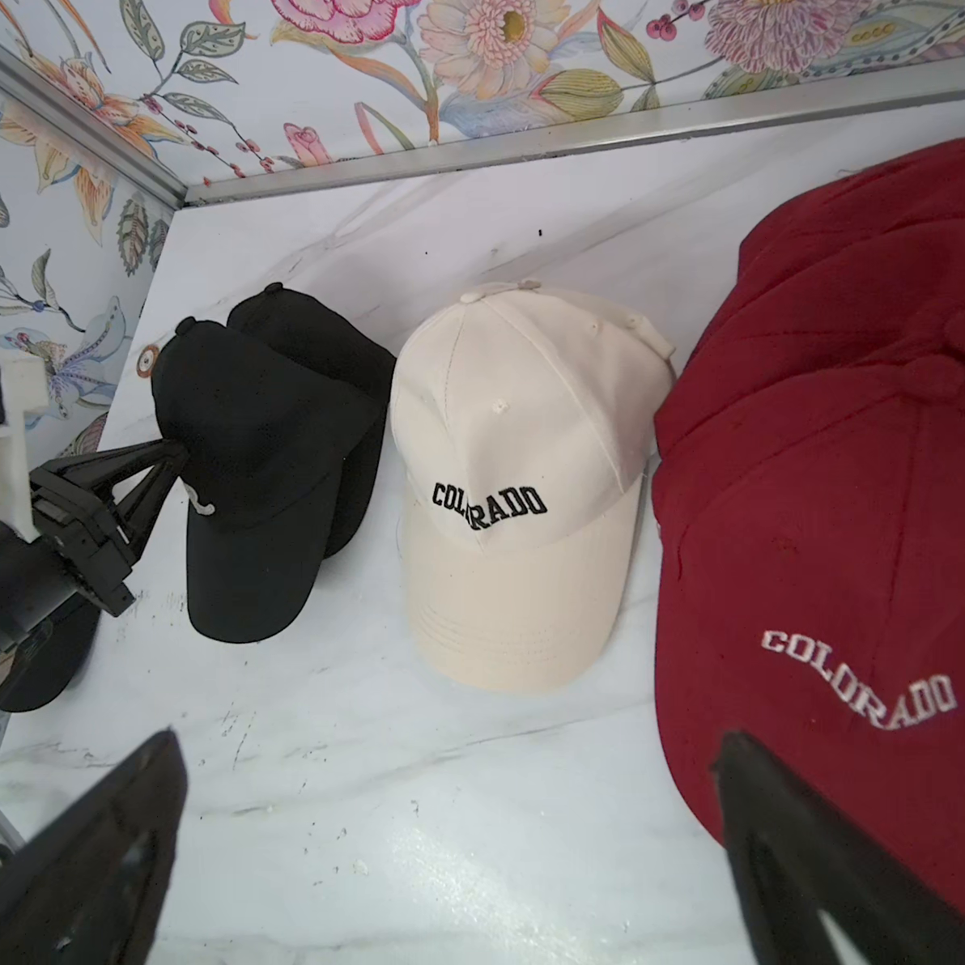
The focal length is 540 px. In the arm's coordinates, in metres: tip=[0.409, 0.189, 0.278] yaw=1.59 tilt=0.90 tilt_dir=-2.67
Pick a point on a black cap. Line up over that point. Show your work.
Black cap: pixel (268, 423)
Going straight down, the gripper lands at: (663, 690)
Offset right in the image ≈ -0.233 m
Offset up in the image ≈ 0.161 m
Image right, in the arm's axes = (cos(yaw), sin(yaw)) = (cos(1.59), sin(1.59)) = (-0.019, 1.000)
Image up, in the arm's axes = (-sin(yaw), cos(yaw)) = (-1.000, -0.019)
Move = offset right · image right + offset up · image up = -0.233 · (-0.019, 1.000) + 0.161 · (-1.000, -0.019) = (-0.157, -0.236) m
Target = tip + move = (0.409, 0.189) + (-0.157, -0.236) = (0.252, -0.047) m
Length of the move = √((-0.157)² + (-0.236)²) = 0.283 m
Lined up to begin with (within 0.02 m)? 0.283 ≥ 0.02, so no
